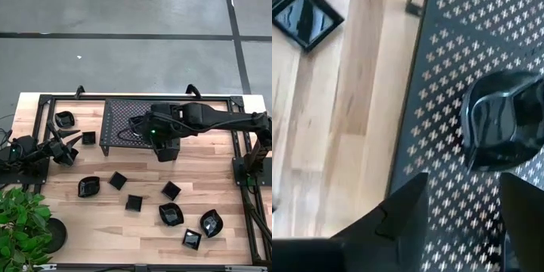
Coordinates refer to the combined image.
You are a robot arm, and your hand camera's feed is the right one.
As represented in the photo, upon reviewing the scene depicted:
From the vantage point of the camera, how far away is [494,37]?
23.1 cm

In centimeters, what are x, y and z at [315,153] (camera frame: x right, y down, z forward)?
(-11.0, 2.1, 32.6)

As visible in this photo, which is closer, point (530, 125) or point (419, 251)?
point (419, 251)

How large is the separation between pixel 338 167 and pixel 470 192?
17.7 centimetres

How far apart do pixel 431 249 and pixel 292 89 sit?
0.782 ft

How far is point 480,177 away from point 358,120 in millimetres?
177

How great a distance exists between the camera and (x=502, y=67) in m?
0.23

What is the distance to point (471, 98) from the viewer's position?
21.0 centimetres

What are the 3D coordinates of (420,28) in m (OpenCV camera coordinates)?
(0.011, -0.091, 0.218)

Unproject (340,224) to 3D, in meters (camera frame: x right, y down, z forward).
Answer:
(-0.083, 0.112, 0.334)

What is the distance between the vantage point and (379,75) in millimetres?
343

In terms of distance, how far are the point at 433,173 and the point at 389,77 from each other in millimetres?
173

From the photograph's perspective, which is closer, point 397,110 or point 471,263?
point 471,263

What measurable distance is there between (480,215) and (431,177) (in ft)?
0.20

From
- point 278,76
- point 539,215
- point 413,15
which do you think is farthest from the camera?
point 413,15

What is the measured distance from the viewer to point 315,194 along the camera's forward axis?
1.073 feet

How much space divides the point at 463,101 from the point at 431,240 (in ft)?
0.41

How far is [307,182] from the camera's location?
325 mm

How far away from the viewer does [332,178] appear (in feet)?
1.09

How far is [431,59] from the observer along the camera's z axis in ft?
0.71

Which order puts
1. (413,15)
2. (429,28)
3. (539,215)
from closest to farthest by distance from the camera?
1. (539,215)
2. (429,28)
3. (413,15)

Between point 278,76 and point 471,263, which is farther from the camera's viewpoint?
point 278,76

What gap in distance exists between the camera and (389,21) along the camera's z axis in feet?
1.13
